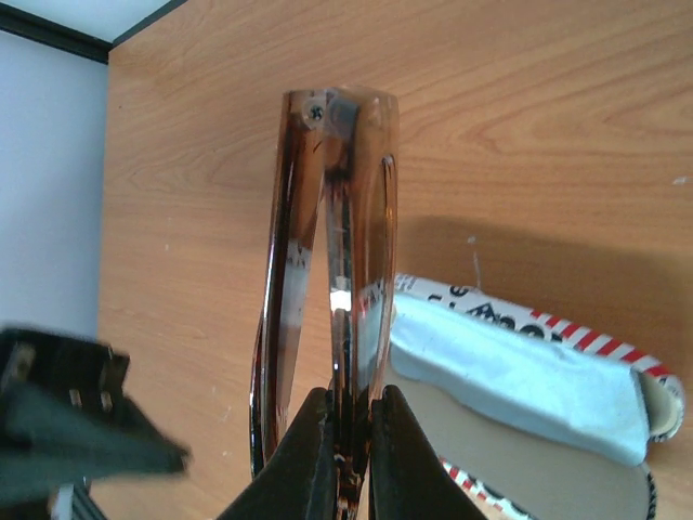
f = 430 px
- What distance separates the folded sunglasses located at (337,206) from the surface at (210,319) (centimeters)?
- around 40.3 centimeters
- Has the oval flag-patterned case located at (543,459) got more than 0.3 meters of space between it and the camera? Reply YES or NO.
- NO
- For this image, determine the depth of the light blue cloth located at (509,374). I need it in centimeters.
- around 21.7 centimeters
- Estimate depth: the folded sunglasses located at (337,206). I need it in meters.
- around 0.073 meters
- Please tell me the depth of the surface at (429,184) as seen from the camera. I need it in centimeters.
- around 27.4 centimeters
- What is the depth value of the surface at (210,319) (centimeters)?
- around 44.4 centimeters
